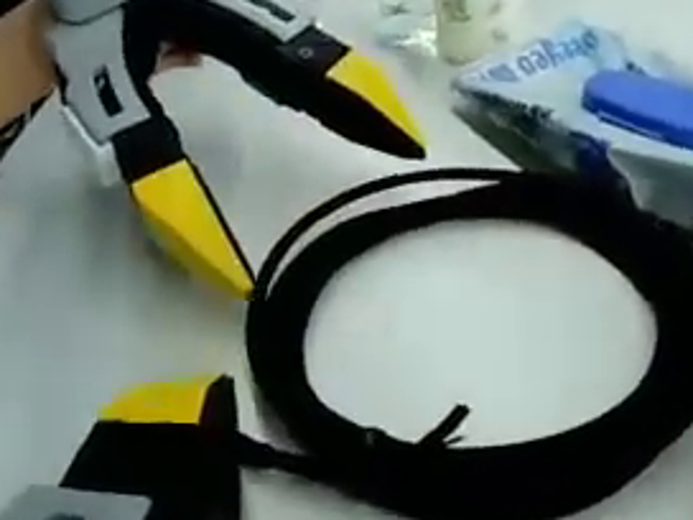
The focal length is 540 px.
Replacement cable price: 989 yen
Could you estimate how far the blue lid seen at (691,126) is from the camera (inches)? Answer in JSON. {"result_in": 6.8}
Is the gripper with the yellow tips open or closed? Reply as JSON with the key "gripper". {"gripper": "open"}
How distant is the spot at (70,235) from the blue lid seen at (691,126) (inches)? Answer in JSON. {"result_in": 11.2}
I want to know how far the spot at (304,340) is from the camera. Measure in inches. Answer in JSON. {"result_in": 6.4}
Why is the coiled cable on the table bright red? The coiled cable is actually black, not red.
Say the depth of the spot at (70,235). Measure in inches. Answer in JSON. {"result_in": 9.6}
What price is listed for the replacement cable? 989 yen
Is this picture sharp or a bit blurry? A bit blurry
